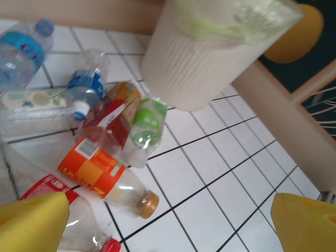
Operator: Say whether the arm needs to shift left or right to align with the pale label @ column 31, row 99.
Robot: left
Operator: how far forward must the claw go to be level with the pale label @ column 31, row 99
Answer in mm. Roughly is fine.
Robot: around 210 mm
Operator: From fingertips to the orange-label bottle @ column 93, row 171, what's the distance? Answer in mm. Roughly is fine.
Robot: around 211 mm
